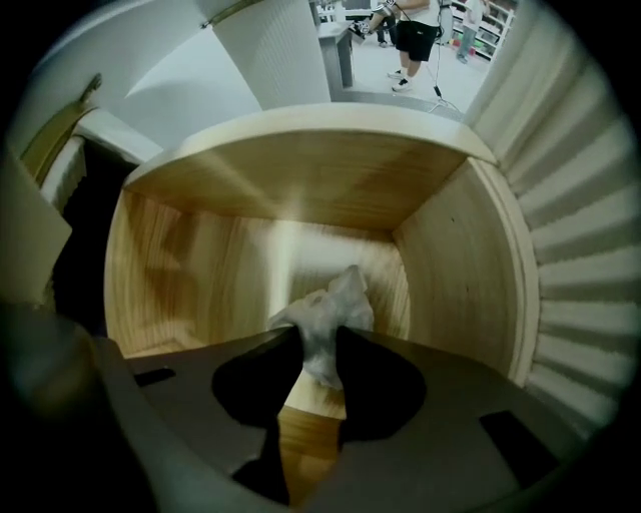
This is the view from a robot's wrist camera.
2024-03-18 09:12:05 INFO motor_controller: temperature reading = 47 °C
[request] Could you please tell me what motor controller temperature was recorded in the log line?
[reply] The recorded temperature was 47 °C.
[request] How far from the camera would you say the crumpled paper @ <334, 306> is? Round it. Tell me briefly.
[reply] About 10 centimetres from the camera.
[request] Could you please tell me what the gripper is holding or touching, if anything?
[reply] A crumpled, whitish piece of material
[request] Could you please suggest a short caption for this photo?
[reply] Gripper reaching into a wooden compartment
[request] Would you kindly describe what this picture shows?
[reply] A wide-angle view from a gripper shows its dark fingers at a crumpled whitish item inside a light wooden drawer or box, with people standing in a bright room in the background.
